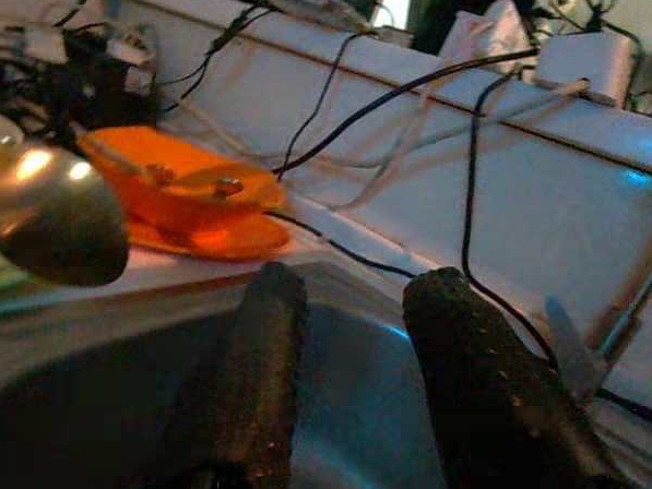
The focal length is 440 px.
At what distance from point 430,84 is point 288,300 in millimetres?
402

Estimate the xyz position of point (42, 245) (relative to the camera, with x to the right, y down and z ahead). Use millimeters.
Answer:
(-105, 0, 163)

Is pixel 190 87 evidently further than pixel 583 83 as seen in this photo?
Yes

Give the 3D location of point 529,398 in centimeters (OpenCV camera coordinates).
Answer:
(2.9, 2.2, 6.2)

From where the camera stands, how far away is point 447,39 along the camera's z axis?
49.7 centimetres

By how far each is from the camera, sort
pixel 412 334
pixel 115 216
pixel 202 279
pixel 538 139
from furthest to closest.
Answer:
pixel 538 139 → pixel 202 279 → pixel 115 216 → pixel 412 334

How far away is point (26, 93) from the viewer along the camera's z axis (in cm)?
57.4

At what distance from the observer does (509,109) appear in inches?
15.44

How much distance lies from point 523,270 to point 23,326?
1.293 ft

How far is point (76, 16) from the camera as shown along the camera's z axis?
720 mm

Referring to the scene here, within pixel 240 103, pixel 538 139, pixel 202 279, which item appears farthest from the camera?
pixel 240 103

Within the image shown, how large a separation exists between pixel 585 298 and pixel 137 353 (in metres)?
0.369

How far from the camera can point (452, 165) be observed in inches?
17.94

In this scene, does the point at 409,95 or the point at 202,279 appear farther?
the point at 409,95

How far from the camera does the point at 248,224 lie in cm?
45.3

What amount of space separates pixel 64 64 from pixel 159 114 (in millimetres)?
138

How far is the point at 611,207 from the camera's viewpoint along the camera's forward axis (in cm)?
38.0

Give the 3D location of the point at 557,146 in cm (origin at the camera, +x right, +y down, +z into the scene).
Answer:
(21.3, -9.0, 40.0)

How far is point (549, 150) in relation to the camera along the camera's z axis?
40.4 cm

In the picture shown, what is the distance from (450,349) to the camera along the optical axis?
7.6cm

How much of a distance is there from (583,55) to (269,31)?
366 millimetres

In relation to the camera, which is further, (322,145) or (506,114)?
(322,145)

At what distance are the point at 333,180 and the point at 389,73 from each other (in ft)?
0.461
